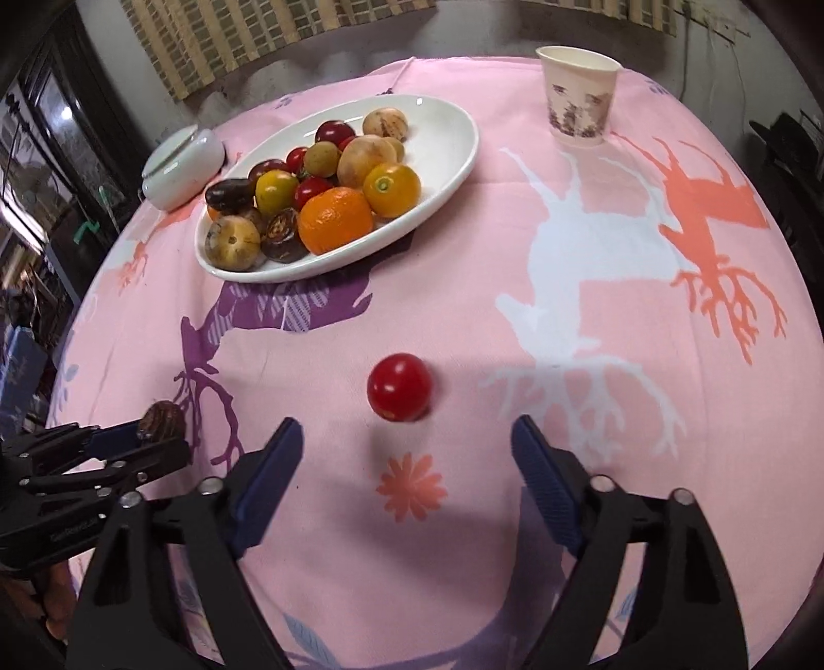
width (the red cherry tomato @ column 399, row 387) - 3.1 cm.
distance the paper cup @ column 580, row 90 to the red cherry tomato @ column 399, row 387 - 25.5 cm.
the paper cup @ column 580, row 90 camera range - 16.3 cm.
